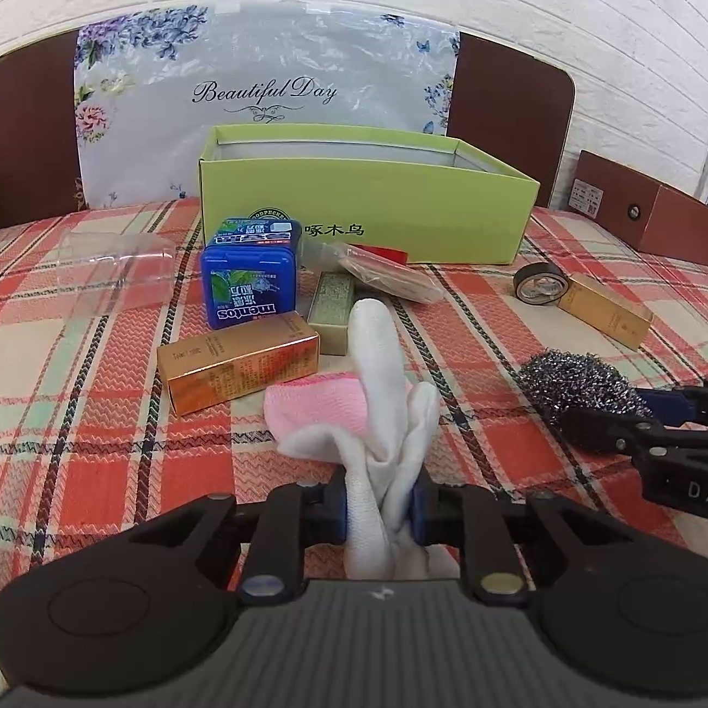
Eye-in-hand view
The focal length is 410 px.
As seen in the photo, which lies farther from the camera: the green carton at column 434, row 197 or the plastic packet at column 380, row 274?
The green carton
Can you estimate how wide the gold box at column 231, row 362 actually is? A rough figure will do.
About 0.03 m
Distance of the gold box at column 231, row 362 from the lens? A rough figure will do.
About 0.18 m
